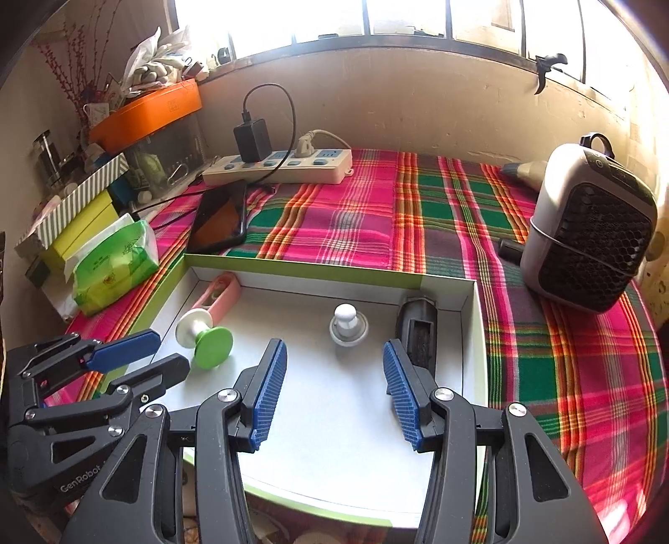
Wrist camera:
**Question:** Under 41 millimeters from the camera, the spot at pixel (250, 378)? Write 1 for yes and 0 for no.
**Answer:** 0

**Question:** Where along the depth axis is the spot at pixel (174, 128), counting from the camera, in millimeters? Roughly is fine.
**Answer:** 388

**Question:** I'd like the distance from the camera to the spot at pixel (192, 169). Measure in millimeters. Roughly is fine.
**Answer:** 478

**Question:** Quick sanity check: the spot at pixel (311, 153) more than 550 millimeters out from the camera? Write 1 for yes and 0 for no.
**Answer:** 0

**Question:** Checking: how far is the spot at pixel (188, 182) from my camera right now, in millimeters? Roughly is fine.
**Answer:** 439

**Question:** At what distance from the camera does the spot at pixel (323, 75) appear, in millimeters? Roughly is fine.
**Answer:** 356

